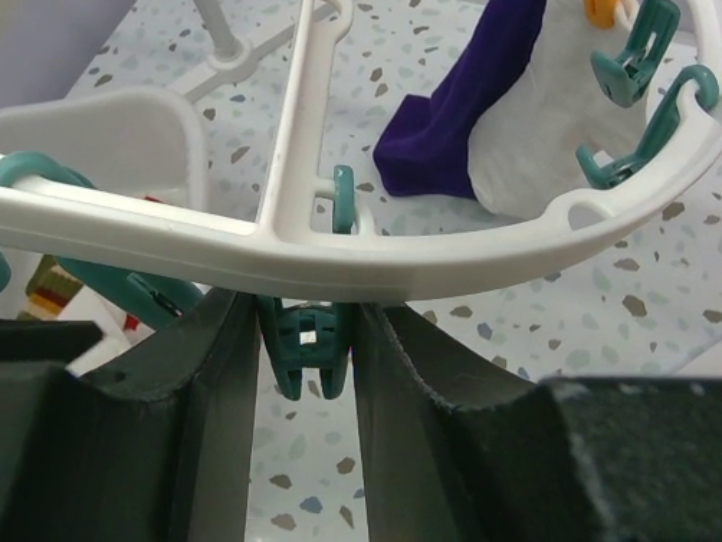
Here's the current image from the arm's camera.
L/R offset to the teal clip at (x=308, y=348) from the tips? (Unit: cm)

0.1 centimetres right

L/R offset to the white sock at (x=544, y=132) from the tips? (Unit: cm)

15.1 centimetres right

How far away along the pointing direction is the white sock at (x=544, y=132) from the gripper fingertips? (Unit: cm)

~18.5 centimetres

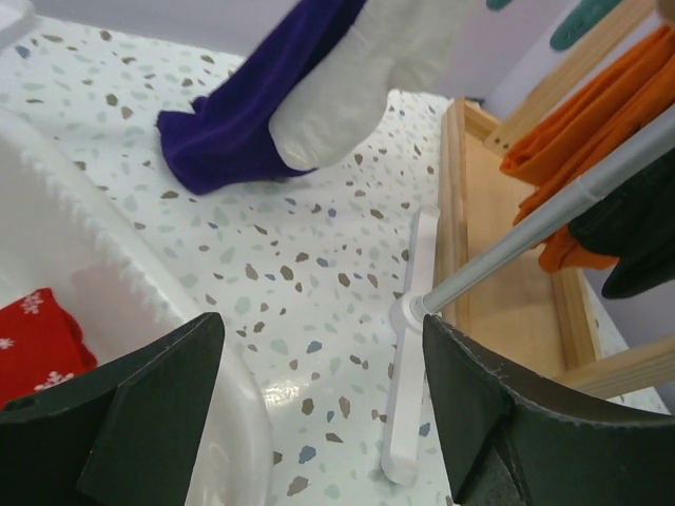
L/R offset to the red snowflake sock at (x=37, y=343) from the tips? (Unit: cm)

20.6 centimetres left

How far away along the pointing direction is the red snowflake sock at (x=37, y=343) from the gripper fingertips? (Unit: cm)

~6.5 centimetres

